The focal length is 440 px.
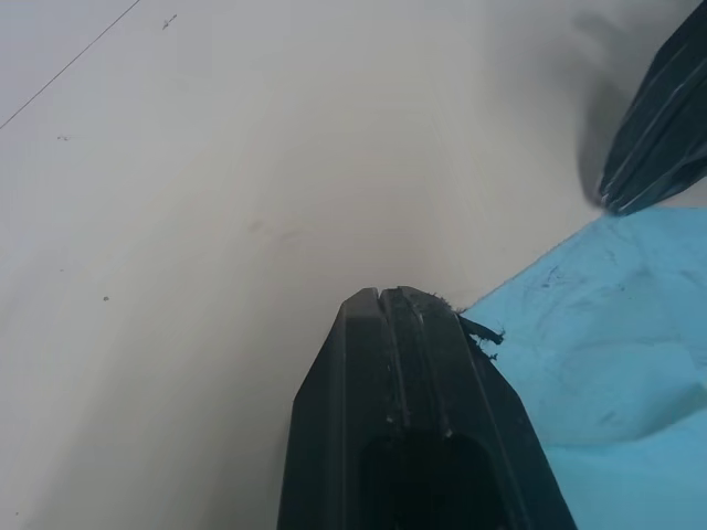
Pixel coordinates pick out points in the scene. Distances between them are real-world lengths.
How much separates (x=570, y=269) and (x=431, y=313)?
0.050 m

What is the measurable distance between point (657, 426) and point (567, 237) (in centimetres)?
4.7

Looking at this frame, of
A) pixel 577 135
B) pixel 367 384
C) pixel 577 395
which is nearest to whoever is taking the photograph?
pixel 367 384

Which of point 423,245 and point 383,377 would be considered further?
point 423,245

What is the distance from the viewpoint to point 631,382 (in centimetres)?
8.5

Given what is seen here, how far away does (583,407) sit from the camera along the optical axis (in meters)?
0.085

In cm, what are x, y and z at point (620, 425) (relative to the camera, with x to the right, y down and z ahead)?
(5.1, 3.1, 8.2)

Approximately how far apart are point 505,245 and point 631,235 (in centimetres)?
3.1

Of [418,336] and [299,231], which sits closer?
[418,336]

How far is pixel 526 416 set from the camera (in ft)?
0.203

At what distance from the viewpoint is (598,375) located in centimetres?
8.7

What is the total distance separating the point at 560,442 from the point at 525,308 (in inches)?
1.10

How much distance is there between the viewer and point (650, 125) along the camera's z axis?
9.8 centimetres

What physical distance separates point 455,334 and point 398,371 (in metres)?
0.012

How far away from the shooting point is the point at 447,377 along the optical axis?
62 mm

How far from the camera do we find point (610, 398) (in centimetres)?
8.4

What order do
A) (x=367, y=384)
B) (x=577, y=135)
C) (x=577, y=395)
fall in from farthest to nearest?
(x=577, y=135), (x=577, y=395), (x=367, y=384)

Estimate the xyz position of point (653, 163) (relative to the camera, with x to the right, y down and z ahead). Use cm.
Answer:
(6.9, -2.3, 9.8)

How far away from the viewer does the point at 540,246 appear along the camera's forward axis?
0.108m

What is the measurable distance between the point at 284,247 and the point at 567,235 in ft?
0.236

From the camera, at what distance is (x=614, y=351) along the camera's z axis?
0.089 meters

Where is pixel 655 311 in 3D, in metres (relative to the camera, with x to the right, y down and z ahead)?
(0.065, 0.010, 0.093)
